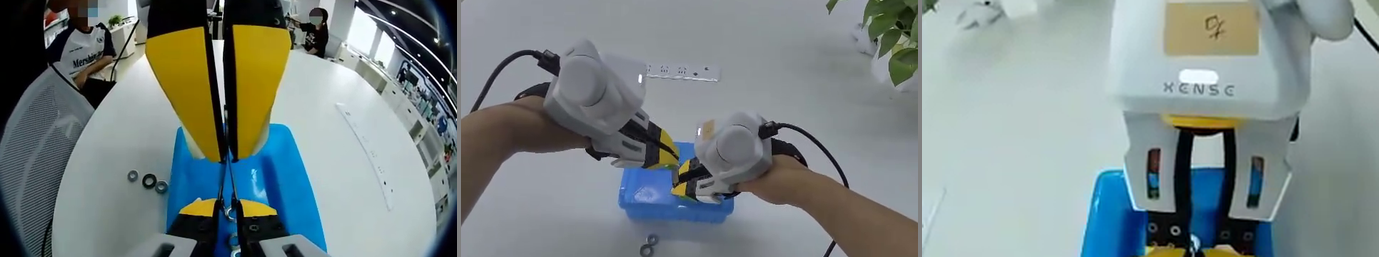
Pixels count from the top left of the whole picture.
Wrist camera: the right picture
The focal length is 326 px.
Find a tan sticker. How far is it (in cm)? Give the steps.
Pixel: (1211, 29)
Edges: (1164, 28), (1258, 28)
Apparent size = 1258 − 1164 = 94 px
Physical size ≈ 2.6 cm
Depth = focal length × physical size / apparent size = 326 × 2.6 / 94 = 9.0 cm
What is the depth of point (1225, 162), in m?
0.17
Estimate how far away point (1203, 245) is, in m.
0.23
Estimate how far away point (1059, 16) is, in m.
0.54
